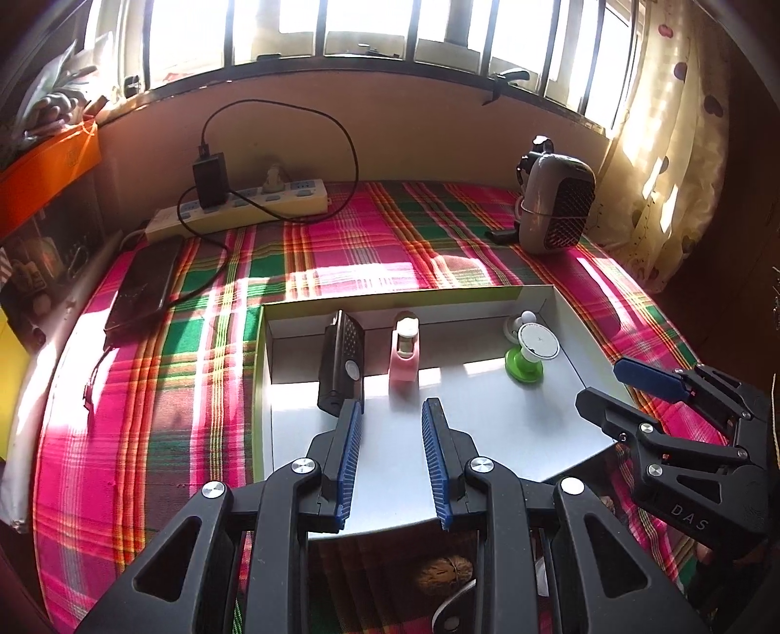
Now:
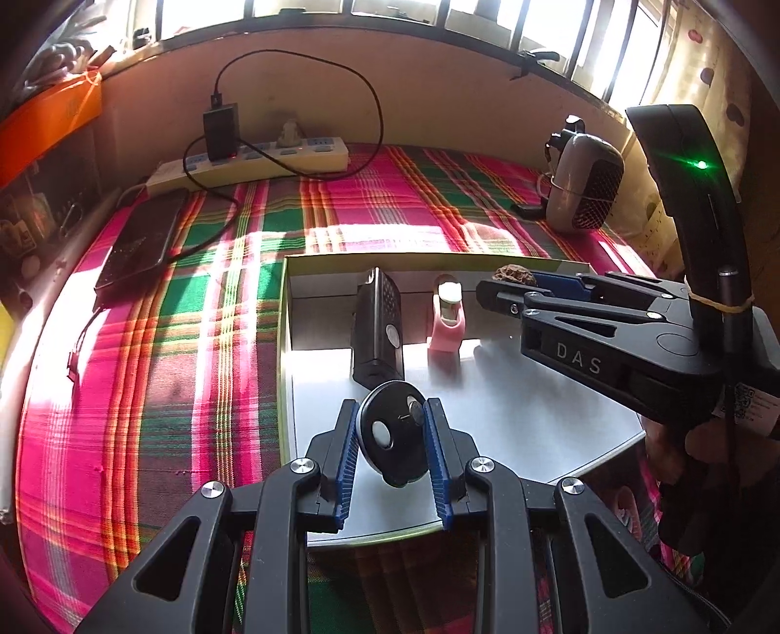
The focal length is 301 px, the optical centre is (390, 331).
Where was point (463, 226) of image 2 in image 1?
[433, 259]
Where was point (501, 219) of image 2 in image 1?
[473, 248]
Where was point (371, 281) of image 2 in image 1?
[334, 322]
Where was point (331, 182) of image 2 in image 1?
[312, 224]
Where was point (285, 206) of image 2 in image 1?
[269, 252]
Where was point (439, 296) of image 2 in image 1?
[397, 332]
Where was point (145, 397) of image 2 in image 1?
[151, 424]
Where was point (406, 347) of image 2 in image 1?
[367, 379]
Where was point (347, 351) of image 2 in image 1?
[316, 384]
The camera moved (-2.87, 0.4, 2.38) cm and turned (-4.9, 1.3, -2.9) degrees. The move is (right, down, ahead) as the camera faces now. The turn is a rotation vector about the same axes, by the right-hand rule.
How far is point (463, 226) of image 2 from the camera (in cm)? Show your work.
Match in image 1: (433, 259)
Lens distortion: too large to triangulate
Depth by eye: about 27.4 cm
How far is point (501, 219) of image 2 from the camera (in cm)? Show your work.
Match in image 1: (473, 248)
Lens distortion: too large to triangulate
Depth by eye: about 30.3 cm
